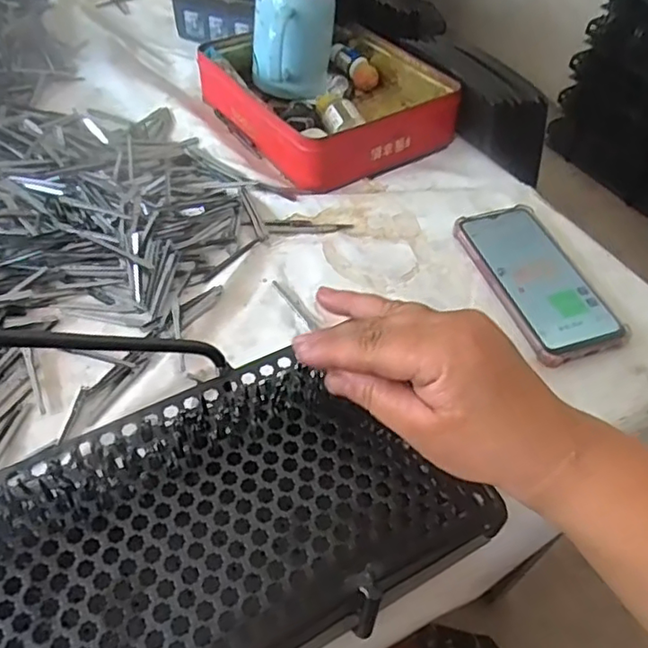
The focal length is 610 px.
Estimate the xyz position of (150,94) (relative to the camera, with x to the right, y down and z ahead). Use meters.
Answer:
(-0.193, -0.255, 0.678)

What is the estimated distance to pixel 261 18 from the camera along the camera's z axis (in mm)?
645

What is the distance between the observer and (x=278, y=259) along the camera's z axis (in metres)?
0.528

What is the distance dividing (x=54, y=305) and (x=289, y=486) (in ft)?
0.890

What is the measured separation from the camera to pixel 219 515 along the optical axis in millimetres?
302

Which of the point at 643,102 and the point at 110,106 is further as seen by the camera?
the point at 643,102

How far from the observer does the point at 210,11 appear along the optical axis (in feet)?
2.506

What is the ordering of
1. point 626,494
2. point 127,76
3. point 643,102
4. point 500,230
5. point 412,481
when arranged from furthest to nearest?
point 643,102
point 127,76
point 500,230
point 412,481
point 626,494

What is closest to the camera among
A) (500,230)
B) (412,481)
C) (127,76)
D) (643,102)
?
(412,481)

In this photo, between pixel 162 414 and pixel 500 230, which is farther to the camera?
pixel 500 230

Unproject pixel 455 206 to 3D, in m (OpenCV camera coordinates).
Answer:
(0.125, -0.111, 0.578)

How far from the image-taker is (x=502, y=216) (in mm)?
556

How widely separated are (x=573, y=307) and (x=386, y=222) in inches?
7.13

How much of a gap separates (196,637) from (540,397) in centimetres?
18.9

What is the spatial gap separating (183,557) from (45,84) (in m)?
0.612

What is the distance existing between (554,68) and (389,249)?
1462mm

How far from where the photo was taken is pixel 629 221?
1357 millimetres

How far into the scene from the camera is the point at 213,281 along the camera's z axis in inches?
19.81

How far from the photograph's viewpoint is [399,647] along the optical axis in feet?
1.239

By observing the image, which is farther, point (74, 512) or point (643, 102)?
point (643, 102)

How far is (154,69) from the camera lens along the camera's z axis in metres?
0.740

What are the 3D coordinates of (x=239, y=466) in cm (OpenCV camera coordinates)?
(-4.4, 7.4, 31.9)

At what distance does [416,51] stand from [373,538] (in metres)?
0.547
